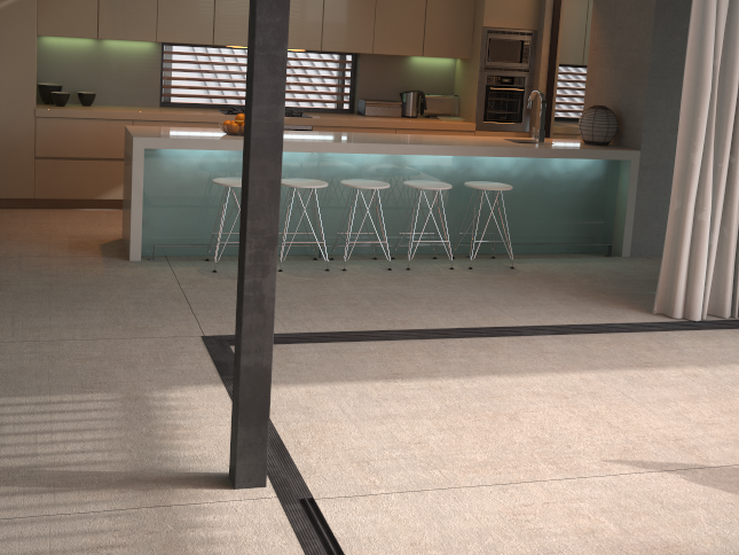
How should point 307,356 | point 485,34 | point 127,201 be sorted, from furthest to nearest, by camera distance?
point 485,34 > point 127,201 > point 307,356

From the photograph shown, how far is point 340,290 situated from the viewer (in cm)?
686

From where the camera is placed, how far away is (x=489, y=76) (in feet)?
32.8

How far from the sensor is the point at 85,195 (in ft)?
29.8

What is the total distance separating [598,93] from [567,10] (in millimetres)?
1750

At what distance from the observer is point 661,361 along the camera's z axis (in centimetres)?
584

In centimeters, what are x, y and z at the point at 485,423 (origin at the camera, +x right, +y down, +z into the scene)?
(53, 67, 475)

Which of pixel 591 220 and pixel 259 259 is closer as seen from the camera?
pixel 259 259

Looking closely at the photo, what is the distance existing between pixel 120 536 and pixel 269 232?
115 cm

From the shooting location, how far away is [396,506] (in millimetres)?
3884

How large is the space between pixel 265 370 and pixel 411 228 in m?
3.97

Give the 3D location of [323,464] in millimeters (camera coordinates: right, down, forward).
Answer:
(-186, 755, 4195)

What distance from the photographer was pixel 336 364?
17.8 ft

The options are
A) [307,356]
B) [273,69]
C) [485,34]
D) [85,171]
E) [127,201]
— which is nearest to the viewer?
[273,69]

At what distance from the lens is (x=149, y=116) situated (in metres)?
9.07

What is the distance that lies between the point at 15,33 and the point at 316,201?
3.15 metres

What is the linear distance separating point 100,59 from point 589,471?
681 centimetres

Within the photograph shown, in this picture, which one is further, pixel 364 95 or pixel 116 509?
pixel 364 95

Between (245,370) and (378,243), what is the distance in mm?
4218

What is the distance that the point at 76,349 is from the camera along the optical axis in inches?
210

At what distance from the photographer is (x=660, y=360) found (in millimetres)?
5861

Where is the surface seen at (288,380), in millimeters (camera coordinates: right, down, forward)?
(-409, 510, 5147)

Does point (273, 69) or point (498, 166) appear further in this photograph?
point (498, 166)
